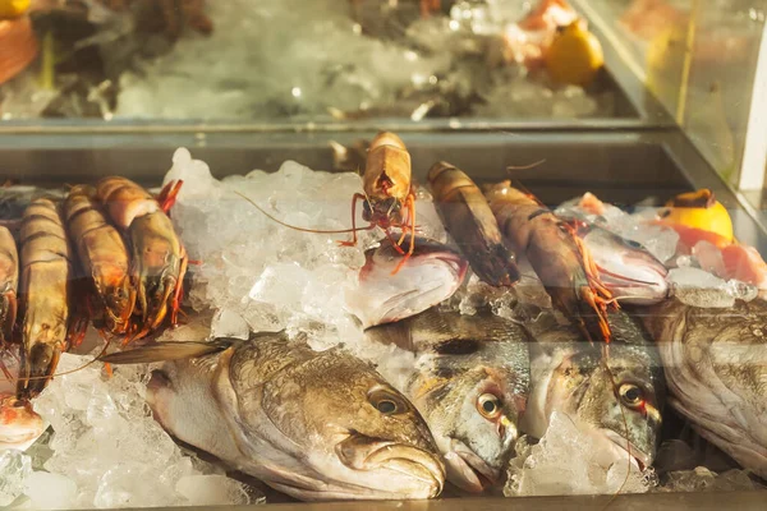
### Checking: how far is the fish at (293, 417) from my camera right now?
~992 millimetres.

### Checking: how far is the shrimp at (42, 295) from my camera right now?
~1026 millimetres.

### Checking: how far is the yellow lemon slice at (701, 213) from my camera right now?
~1260 millimetres.

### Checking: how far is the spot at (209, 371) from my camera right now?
~1034 millimetres.

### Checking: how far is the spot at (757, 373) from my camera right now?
~1054 millimetres.

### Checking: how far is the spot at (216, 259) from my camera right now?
~1094 millimetres.

